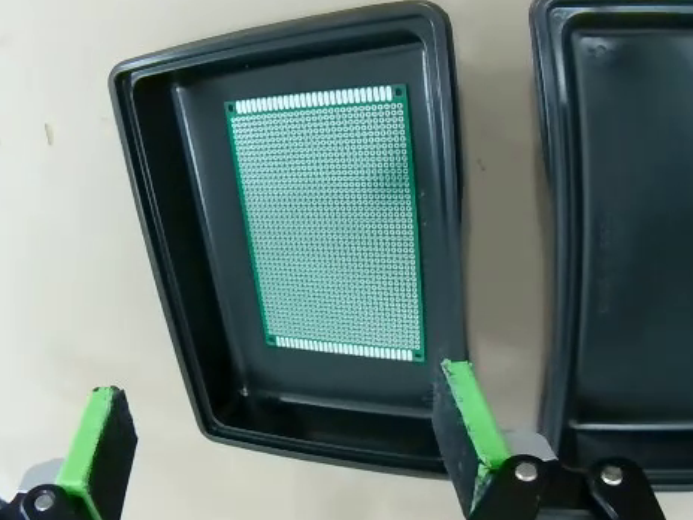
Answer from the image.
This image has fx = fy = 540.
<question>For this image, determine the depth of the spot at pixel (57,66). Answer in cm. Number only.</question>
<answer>24.4</answer>
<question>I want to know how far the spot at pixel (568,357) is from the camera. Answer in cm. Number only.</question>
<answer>18.1</answer>
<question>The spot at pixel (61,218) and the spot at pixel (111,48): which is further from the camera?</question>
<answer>spot at pixel (61,218)</answer>
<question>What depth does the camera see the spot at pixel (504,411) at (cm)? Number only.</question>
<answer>23.1</answer>
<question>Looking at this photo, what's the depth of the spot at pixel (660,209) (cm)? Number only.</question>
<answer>17.4</answer>
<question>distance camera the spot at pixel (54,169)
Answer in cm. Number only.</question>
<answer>27.2</answer>
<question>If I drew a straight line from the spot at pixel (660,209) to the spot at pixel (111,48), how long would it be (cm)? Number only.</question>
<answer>24.9</answer>
